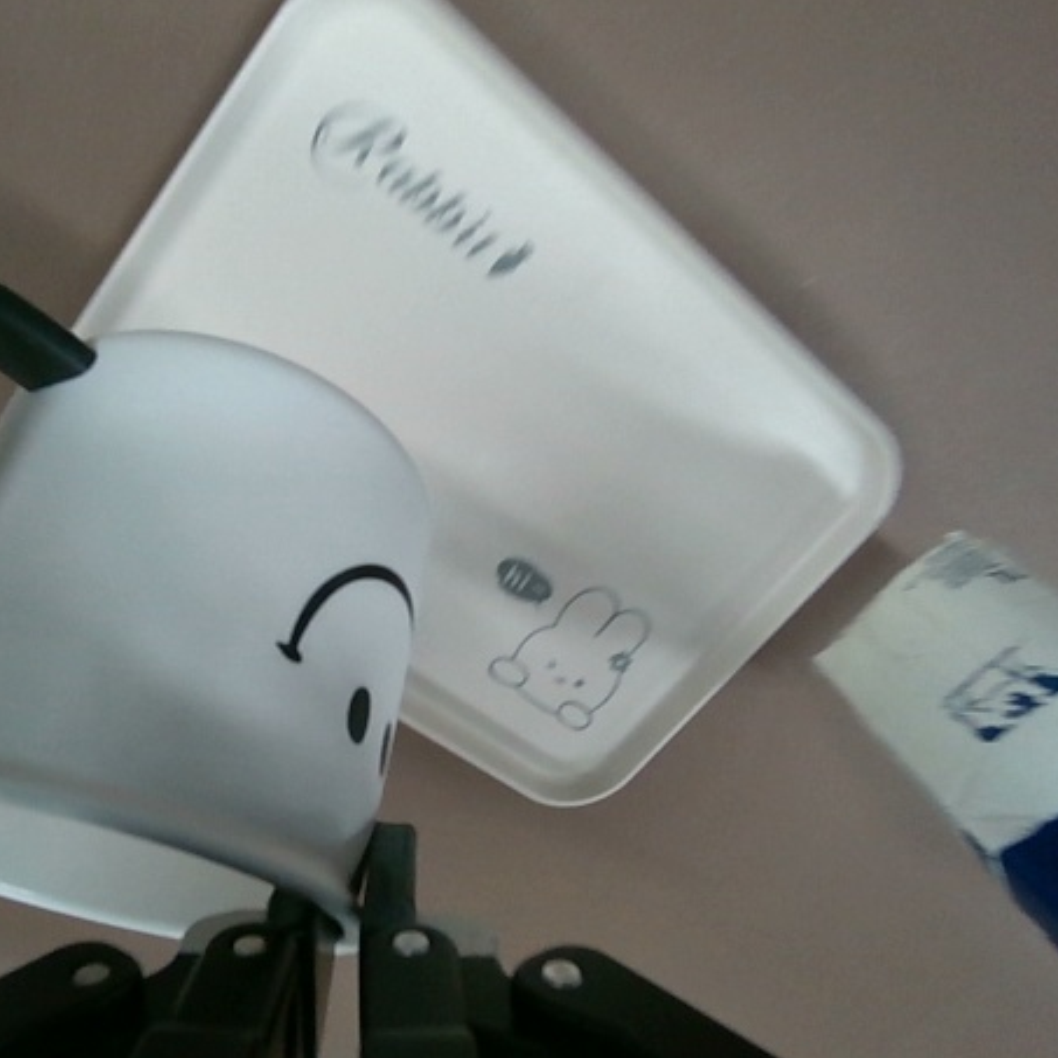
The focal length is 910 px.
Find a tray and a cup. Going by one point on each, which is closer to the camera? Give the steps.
Tray: pixel (652, 475), depth ≈ 37.4 cm
Cup: pixel (117, 708), depth ≈ 11.2 cm
Compare the depths: 11.2 < 37.4
Closer to the camera: cup
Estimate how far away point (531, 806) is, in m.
0.434
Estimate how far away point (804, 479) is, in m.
0.381
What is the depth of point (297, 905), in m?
0.131
